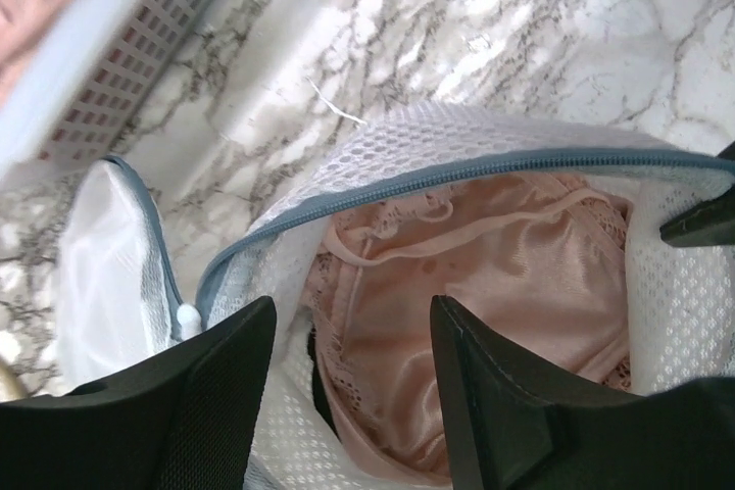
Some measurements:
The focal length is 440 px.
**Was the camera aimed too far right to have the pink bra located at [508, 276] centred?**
no

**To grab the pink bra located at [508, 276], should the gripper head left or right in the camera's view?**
right

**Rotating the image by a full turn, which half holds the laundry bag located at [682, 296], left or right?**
right

